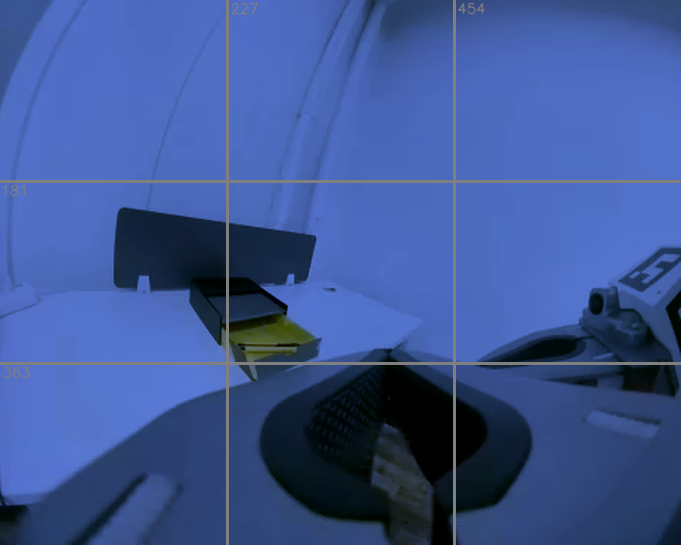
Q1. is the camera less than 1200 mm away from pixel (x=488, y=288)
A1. yep

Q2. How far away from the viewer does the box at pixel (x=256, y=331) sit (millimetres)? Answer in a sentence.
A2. I'd estimate 617 mm.

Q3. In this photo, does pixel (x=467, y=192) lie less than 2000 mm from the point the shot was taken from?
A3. yep

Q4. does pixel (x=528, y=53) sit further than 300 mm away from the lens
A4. yep

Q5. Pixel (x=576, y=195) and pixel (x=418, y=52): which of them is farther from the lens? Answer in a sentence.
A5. It's pixel (x=418, y=52).

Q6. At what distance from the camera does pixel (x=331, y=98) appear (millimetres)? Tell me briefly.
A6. Approximately 1002 mm.

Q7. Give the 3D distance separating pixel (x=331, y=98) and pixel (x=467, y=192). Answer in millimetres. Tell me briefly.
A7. Straight line: 885 mm.

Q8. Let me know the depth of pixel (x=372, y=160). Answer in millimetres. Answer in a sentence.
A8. It's 1121 mm away.

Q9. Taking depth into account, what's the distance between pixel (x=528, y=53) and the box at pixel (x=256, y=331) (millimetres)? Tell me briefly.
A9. Best guess: 1752 mm.

